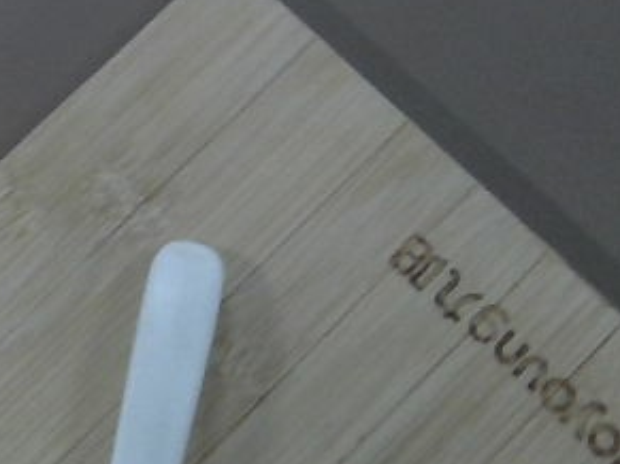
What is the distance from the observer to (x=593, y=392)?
9.24 inches

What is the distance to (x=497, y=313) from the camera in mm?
237

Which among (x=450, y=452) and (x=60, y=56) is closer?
(x=450, y=452)

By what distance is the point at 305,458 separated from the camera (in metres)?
0.227

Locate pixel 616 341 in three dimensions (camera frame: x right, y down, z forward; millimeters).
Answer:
(69, 25, 237)

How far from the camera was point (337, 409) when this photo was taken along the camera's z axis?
23.0 centimetres

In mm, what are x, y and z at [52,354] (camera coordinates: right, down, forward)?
(-60, 29, 228)

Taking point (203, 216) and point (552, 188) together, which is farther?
point (552, 188)

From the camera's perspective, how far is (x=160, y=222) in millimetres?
236

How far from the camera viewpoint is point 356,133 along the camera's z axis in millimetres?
244

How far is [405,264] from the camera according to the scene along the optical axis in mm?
238

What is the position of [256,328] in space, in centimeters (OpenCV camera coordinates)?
(-1.2, 2.3, 23.3)

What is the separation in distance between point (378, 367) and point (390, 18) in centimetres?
9.4

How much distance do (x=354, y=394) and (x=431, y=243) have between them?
40 mm

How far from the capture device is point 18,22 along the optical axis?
0.259 metres

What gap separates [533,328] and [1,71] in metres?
0.149

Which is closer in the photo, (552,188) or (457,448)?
(457,448)

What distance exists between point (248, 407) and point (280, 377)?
1.0cm

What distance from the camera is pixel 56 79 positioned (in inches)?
10.11

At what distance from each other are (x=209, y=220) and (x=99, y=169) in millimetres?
30

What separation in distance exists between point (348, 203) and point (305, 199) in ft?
0.033
